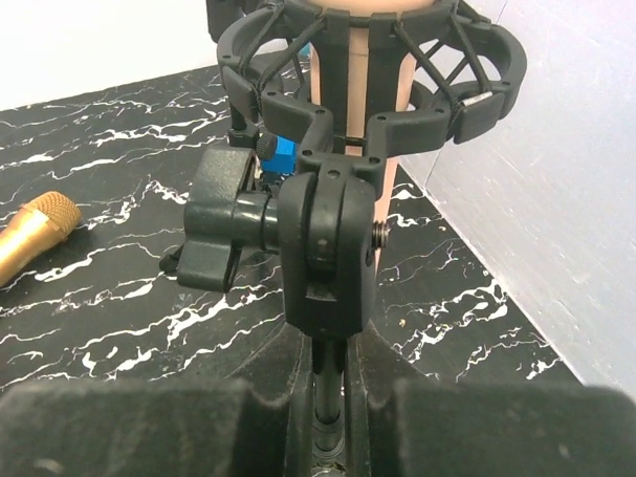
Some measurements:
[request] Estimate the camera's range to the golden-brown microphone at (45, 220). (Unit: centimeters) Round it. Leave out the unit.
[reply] 39
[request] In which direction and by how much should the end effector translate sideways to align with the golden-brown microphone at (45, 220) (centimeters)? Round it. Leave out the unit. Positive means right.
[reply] -28
